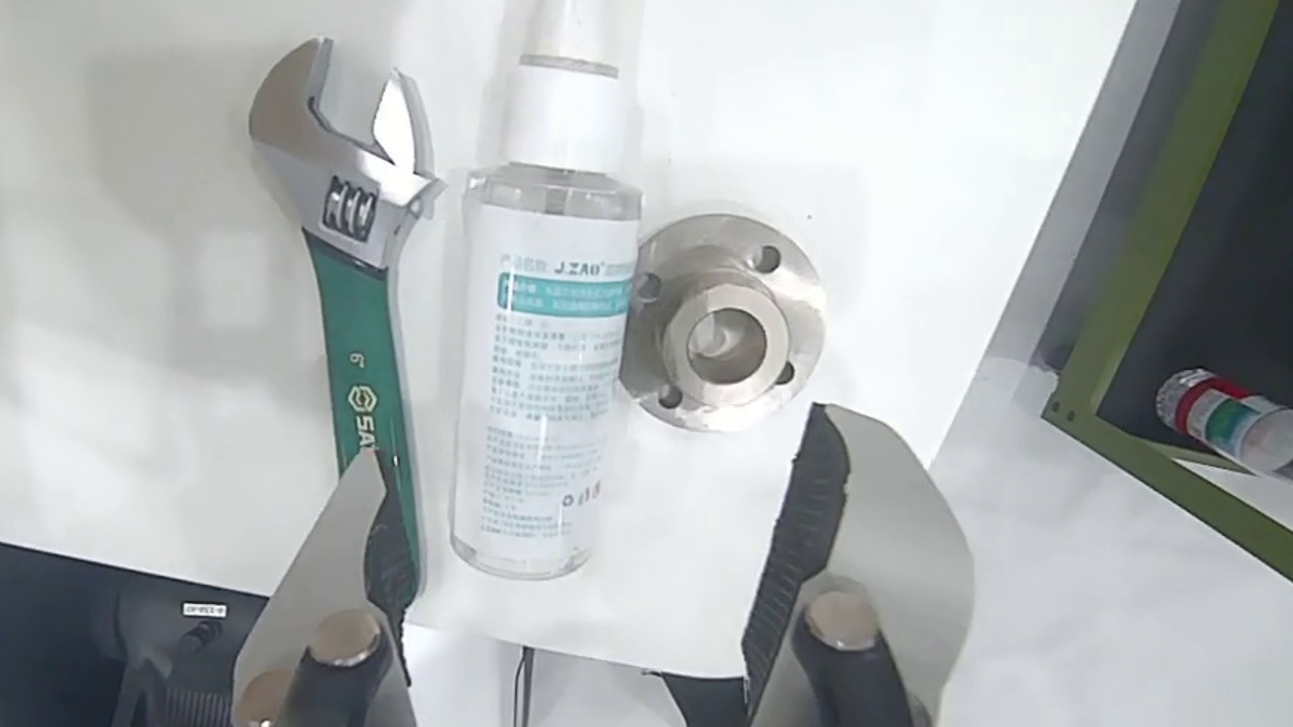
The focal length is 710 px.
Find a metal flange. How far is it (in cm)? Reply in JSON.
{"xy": [726, 296], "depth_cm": 16.4}
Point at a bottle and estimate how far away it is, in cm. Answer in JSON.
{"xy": [548, 221], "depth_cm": 14.2}
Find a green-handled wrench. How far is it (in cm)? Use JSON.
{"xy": [359, 194], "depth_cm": 16.9}
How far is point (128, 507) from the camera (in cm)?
21.7
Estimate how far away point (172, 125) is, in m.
0.17
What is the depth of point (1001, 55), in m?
0.16
